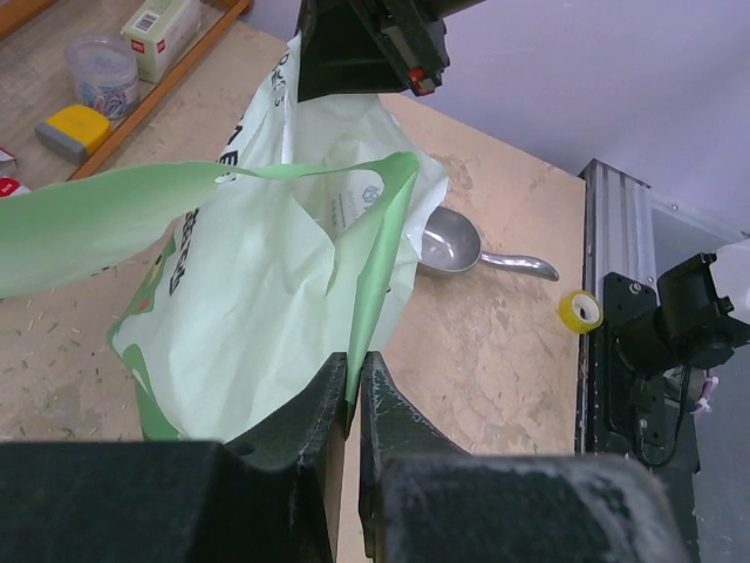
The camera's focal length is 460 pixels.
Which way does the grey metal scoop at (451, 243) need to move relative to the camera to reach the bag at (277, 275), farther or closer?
closer
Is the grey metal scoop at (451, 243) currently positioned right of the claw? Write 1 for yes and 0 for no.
1
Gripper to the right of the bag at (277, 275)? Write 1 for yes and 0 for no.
1
